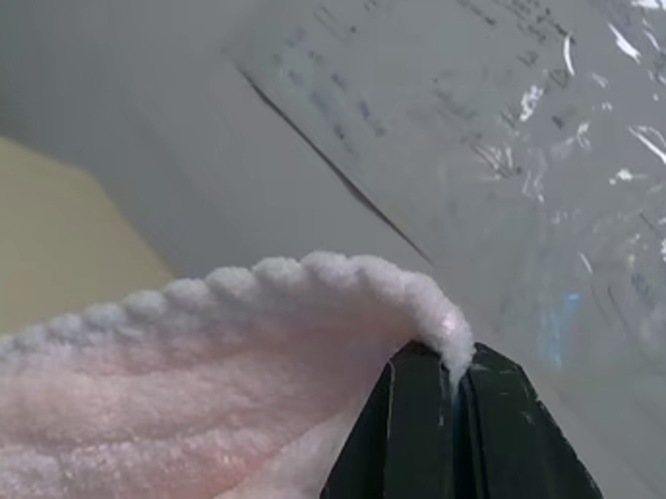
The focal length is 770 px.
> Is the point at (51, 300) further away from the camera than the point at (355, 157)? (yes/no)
No.
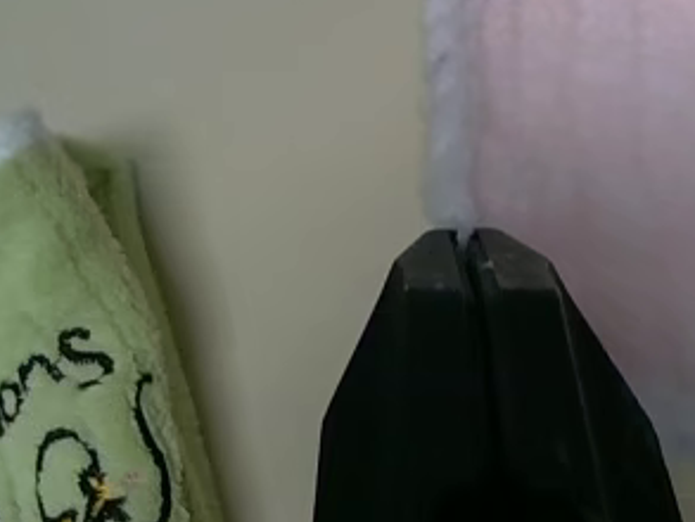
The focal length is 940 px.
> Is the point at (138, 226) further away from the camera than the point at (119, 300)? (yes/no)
Yes.
